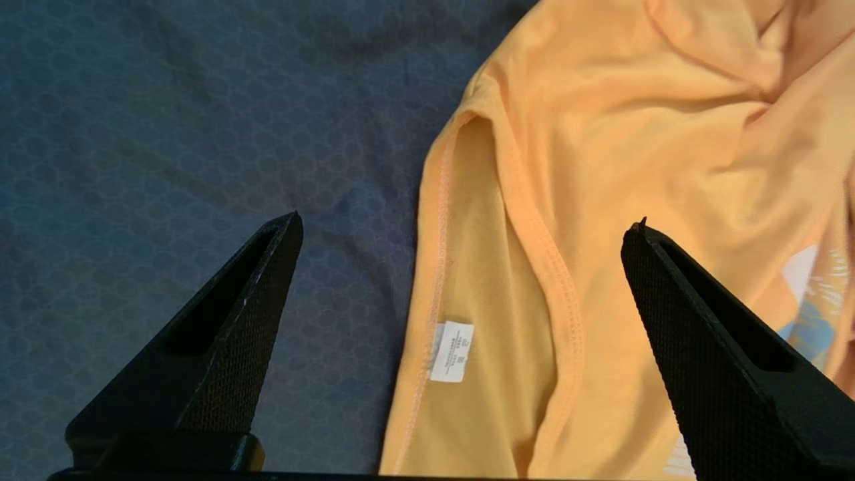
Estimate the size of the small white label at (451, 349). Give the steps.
True size ~ 2.3 cm
Endpoints: (446, 382), (456, 322)
Size in pixels = sqrt((456 - 446)**2 + (382 - 322)**2) = 61 px
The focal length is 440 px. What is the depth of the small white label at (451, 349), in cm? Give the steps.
Depth = focal length * true size / size in pixels = 440 * 2.3 / 61 = 16.6 cm
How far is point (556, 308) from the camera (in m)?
0.18
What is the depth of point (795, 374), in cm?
7.1
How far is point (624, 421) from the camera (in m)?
0.20
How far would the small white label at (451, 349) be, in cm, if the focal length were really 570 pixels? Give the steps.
Depth = focal length * true size / size in pixels = 570 * 2.3 / 61 = 21.5 cm
